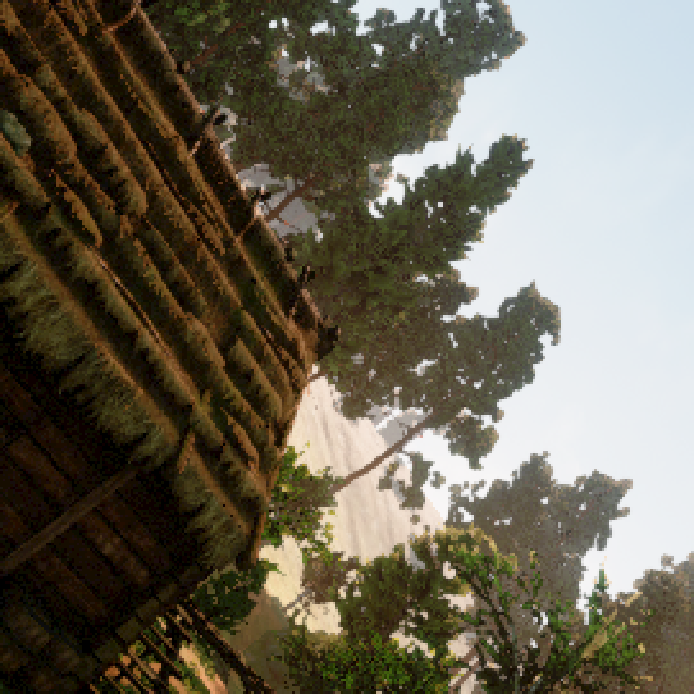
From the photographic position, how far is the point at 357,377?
197 feet

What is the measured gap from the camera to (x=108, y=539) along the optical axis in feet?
40.9

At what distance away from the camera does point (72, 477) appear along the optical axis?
472 inches

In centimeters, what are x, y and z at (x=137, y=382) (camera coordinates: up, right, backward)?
(-51, -286, -1197)

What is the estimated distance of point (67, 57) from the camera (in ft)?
41.2

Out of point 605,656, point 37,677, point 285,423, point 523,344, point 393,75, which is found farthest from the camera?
point 523,344

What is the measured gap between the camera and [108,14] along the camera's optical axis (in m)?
14.0

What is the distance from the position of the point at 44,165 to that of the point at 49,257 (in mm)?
1360

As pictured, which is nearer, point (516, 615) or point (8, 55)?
point (8, 55)

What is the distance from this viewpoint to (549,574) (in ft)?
235

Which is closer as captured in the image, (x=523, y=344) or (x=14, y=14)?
(x=14, y=14)

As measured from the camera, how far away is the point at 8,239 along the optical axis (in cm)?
1055

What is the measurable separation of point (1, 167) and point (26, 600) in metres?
5.48

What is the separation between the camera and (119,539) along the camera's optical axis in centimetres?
1253

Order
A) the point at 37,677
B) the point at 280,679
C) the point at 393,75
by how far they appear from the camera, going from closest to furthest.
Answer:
the point at 37,677
the point at 280,679
the point at 393,75

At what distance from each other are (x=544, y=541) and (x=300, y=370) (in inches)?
2308

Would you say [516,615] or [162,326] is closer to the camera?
[162,326]

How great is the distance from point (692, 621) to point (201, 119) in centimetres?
6280

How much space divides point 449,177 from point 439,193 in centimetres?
127

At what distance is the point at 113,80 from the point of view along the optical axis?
44.9 ft

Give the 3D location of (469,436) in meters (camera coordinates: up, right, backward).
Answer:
(-7.02, 9.88, -63.01)

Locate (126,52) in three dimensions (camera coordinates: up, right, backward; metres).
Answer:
(4.87, -3.54, -14.18)

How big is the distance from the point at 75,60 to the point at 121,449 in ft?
18.8
